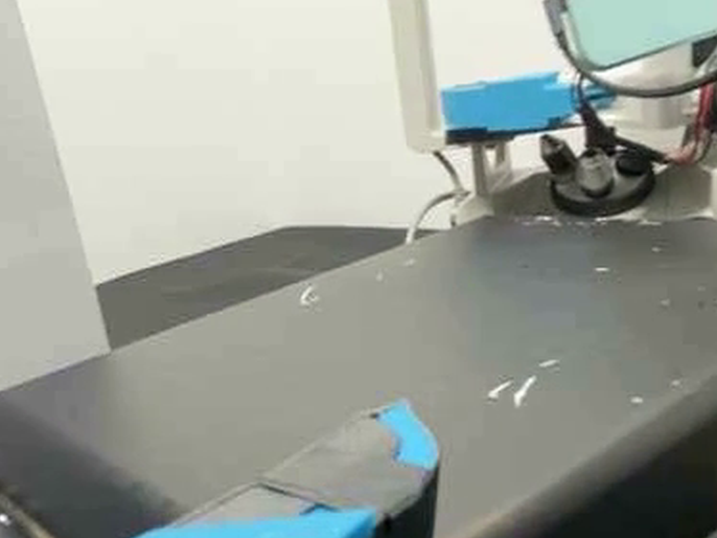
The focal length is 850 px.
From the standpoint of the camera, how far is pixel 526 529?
203 millimetres

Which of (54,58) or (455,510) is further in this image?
(54,58)

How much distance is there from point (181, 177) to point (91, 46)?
192 mm

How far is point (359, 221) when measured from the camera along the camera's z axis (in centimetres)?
115.0

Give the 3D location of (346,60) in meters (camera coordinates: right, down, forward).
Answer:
(-0.017, -0.260, 1.100)

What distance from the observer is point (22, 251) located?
1.254 ft

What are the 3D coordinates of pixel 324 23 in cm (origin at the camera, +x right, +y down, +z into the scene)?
(-4.4, -30.5, 110.3)

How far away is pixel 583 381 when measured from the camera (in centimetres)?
27.1

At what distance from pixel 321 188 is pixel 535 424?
942 millimetres

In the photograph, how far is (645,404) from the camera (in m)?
0.25

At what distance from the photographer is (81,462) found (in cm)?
27.9

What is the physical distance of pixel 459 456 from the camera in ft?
0.77

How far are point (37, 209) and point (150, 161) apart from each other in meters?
0.72

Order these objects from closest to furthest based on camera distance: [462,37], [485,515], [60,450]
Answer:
[485,515] < [60,450] < [462,37]

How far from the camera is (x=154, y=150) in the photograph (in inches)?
42.97

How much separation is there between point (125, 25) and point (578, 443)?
37.72 inches

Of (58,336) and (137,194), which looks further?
(137,194)

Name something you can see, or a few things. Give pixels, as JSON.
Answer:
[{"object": "slab", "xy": [589, 370]}]
